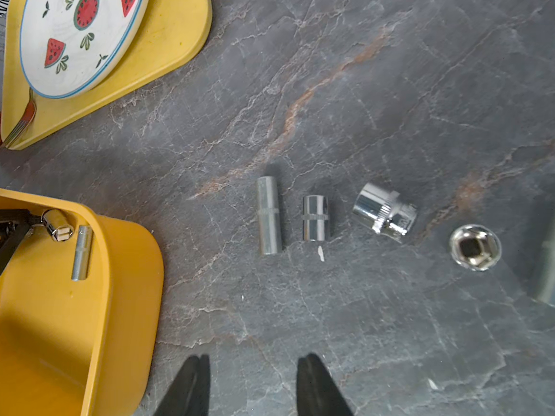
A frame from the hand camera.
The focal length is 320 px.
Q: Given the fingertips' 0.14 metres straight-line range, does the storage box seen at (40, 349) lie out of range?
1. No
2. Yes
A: 2
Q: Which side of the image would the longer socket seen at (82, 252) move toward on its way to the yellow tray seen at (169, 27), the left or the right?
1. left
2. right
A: 2
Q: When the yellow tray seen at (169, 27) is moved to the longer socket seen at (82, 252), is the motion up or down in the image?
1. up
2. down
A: 2
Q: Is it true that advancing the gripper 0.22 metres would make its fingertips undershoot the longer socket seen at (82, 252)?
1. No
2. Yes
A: 1
